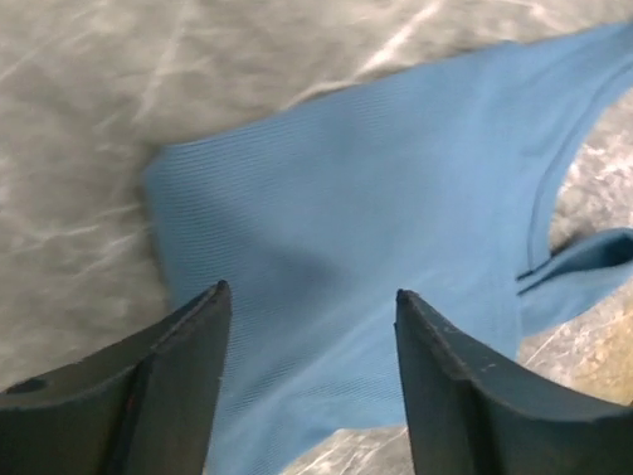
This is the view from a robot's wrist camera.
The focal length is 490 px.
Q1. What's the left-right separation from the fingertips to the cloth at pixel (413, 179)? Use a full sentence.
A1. The left/right displacement of the cloth relative to the tool tip is 0.039 metres to the right.

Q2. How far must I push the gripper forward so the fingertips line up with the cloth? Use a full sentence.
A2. Looking down the gripper's axis, the fingertips are behind the cloth by 0.070 metres.

